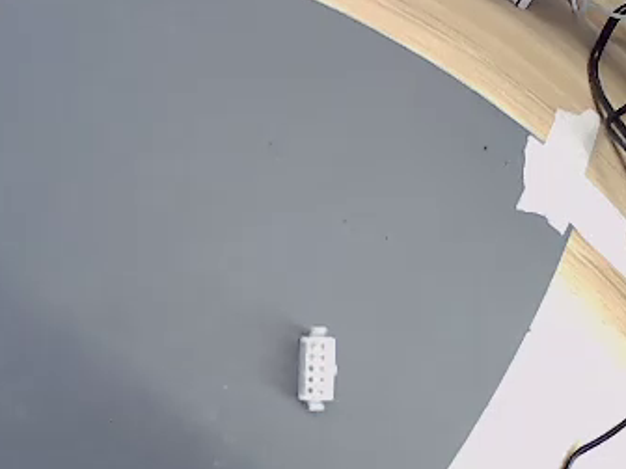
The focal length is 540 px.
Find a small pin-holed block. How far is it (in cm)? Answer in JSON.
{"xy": [317, 367], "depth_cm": 18.8}
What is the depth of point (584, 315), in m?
0.217
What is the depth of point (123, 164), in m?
0.218
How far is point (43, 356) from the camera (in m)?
0.203
